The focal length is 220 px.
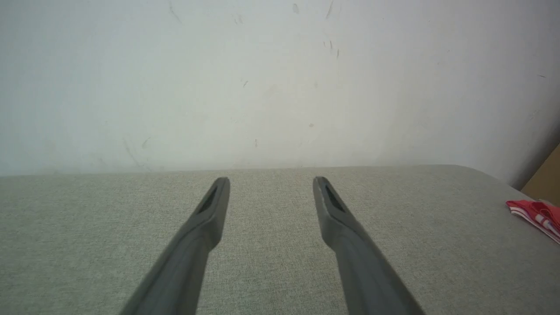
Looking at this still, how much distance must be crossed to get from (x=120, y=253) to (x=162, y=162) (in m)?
0.294

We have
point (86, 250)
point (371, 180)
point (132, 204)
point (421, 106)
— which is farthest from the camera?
point (421, 106)

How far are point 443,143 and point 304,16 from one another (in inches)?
21.11

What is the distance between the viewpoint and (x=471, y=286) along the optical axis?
18.9cm

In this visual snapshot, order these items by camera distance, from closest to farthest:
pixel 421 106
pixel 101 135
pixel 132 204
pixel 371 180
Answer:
pixel 132 204 < pixel 371 180 < pixel 101 135 < pixel 421 106

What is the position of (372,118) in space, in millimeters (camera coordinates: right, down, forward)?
(227, -80, 520)

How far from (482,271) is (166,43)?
1.700ft

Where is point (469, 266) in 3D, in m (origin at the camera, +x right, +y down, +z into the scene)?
(0.193, 0.116, 0.207)

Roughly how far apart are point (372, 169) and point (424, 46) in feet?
1.039

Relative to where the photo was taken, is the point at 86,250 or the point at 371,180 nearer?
the point at 86,250

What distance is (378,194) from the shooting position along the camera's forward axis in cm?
30.2

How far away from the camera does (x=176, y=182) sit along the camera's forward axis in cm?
30.6

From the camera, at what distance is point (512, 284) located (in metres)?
0.191

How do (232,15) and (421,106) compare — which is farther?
(421,106)

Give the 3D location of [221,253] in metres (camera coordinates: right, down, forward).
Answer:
(-0.054, 0.098, 0.205)

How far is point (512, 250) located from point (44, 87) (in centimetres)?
70.8

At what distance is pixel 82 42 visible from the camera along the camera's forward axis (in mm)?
329

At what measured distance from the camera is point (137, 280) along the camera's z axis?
0.577 ft

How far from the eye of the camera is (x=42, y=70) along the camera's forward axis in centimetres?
33.4

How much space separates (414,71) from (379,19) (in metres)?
0.154

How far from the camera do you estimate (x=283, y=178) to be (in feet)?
1.070

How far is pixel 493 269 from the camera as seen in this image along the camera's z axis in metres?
0.204
